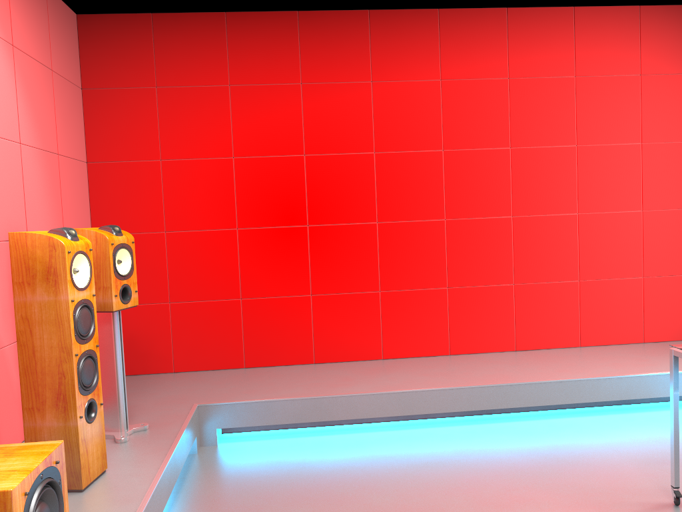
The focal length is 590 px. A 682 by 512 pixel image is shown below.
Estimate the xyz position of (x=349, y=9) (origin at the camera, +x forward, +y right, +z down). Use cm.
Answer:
(416, 6, -173)

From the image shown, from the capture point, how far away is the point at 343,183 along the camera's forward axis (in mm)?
4218

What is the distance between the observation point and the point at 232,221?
13.7 ft

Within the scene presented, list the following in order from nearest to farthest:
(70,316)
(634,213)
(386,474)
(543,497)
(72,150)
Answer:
(70,316)
(543,497)
(386,474)
(72,150)
(634,213)

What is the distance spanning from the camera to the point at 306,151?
4.19m

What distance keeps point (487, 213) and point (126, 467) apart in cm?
293

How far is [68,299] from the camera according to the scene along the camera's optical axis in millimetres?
2293

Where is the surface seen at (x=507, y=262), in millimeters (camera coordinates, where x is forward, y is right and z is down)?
(4352, 1229, 47)

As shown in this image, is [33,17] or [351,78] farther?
[351,78]

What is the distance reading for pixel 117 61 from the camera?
13.3ft

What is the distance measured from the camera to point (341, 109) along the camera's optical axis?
13.7 ft

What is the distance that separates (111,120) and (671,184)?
13.4ft

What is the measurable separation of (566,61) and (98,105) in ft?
10.9

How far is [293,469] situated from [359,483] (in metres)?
0.40

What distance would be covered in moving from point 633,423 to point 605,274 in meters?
1.27

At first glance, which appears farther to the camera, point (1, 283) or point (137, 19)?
point (137, 19)

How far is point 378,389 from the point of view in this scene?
3.58m

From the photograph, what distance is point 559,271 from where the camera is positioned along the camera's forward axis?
439cm

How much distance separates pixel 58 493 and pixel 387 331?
2752mm

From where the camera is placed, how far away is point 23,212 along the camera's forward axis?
3.07 m

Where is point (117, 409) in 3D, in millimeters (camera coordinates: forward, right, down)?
(2950, -1116, 767)

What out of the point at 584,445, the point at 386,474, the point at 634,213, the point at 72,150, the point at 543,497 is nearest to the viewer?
the point at 543,497
